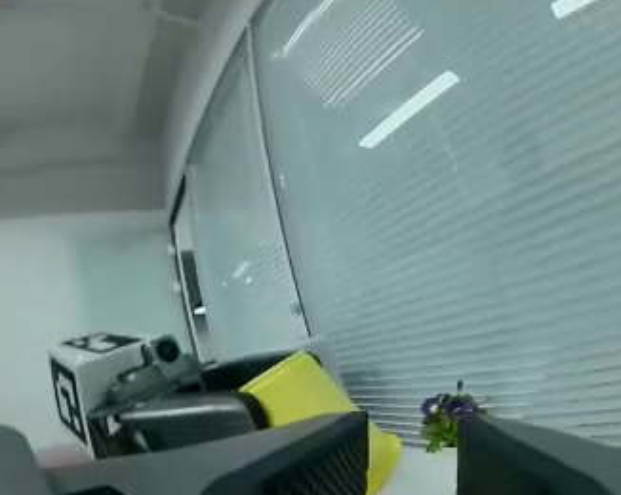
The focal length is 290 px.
Depth to the point at 307,122, please. No need to be exact. -> The point at 307,122 lies at roughly 76cm from the camera.
Estimate how far from the lens the point at 400,153 is. No need to be exact. -> The depth of the point at 400,153 is 51cm.
If you measured straight from the point at 400,153 to the point at 482,356 with a ruler, what would you get? No need to be exact. -> The point at 400,153 and the point at 482,356 sit about 40cm from each other.
what is distance of the point at 608,356 to the camera
No need to be exact. -> Measured from the camera, the point at 608,356 is 22cm away.
For this image, is the point at 364,124 less than 30cm away from the camera? -> No.
I want to know how far the point at 482,356 is from the camera. No need to be exact. -> The image puts the point at 482,356 at a depth of 39cm.
